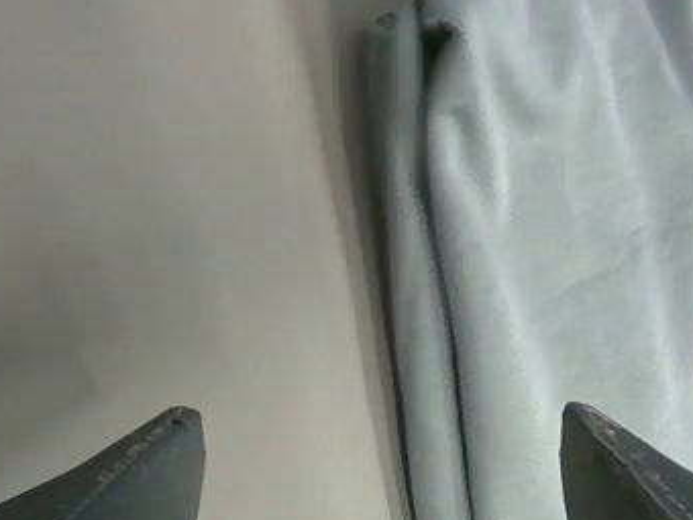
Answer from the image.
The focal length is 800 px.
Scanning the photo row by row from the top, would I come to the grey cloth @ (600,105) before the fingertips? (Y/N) Y
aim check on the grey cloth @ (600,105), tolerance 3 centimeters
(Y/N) N
